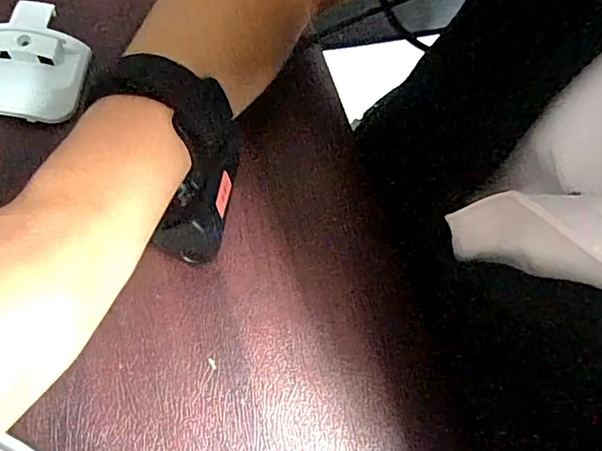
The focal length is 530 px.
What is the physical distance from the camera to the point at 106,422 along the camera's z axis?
10.34 inches

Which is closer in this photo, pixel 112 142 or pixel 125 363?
pixel 112 142

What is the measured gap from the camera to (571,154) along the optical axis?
0.620 feet

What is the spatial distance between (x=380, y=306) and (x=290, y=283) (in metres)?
0.05

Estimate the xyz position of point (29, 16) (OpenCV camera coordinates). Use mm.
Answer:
(-170, -132, 310)

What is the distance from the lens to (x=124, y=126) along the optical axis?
199 millimetres

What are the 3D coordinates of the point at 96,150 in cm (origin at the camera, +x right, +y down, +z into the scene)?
(-7.8, -2.9, 19.2)

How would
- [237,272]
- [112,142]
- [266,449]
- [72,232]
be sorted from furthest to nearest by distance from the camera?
[237,272]
[266,449]
[112,142]
[72,232]

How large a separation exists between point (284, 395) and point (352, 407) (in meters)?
0.04

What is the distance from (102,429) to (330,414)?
121 mm

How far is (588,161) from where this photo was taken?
0.18 meters

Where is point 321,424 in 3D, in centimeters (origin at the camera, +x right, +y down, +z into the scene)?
(1.0, 10.6, 28.2)

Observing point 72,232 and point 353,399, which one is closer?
point 72,232

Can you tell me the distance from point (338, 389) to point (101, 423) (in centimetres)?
12.8

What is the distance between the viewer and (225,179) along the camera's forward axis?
27.6cm

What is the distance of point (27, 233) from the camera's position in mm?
164

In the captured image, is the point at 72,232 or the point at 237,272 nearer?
the point at 72,232

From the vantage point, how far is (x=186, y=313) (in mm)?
288

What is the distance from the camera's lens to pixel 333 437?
282 mm

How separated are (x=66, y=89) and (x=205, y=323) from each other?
169 mm

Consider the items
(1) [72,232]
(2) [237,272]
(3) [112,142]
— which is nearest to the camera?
(1) [72,232]

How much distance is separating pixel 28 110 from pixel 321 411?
245 millimetres

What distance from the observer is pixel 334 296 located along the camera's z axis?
308mm
